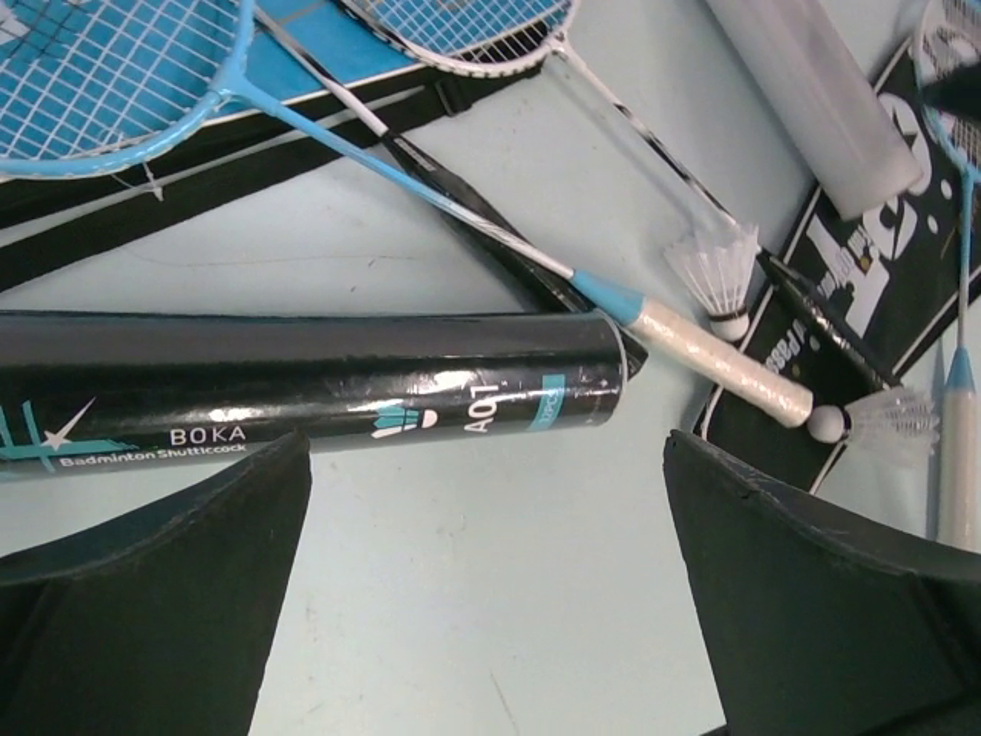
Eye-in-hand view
Which is closer to the gripper's fingertips, the white feather shuttlecock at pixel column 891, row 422 or the black racket grip at pixel column 549, row 290?
a. the white feather shuttlecock b. the black racket grip
-> b. the black racket grip
In the wrist camera image, does the white racket grip at pixel column 785, row 399 need to be moved right or left to be at the black racket grip at pixel column 549, row 290?
a. right b. left
-> b. left
Looking at this image, if the gripper moves 200 millimetres forward, will the fingertips travel beyond the white racket grip at pixel column 785, row 399?
a. Yes b. No
-> a. Yes
